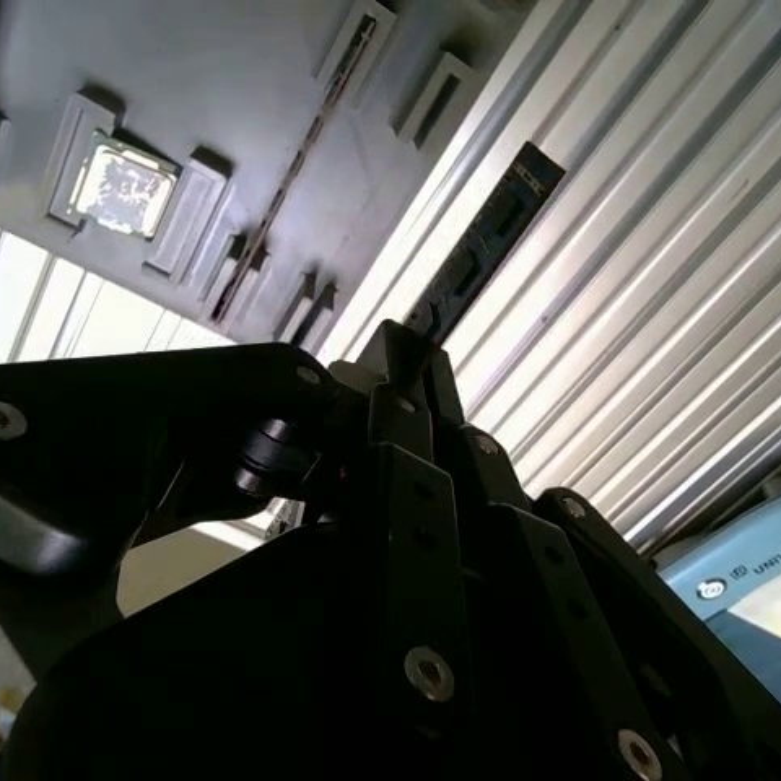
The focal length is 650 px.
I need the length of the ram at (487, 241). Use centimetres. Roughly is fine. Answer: I'd say 5 centimetres.
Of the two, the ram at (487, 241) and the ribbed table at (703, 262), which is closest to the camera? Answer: The ram is nearer the lens.
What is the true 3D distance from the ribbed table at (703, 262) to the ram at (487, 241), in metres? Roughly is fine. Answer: About 0.21 metres.
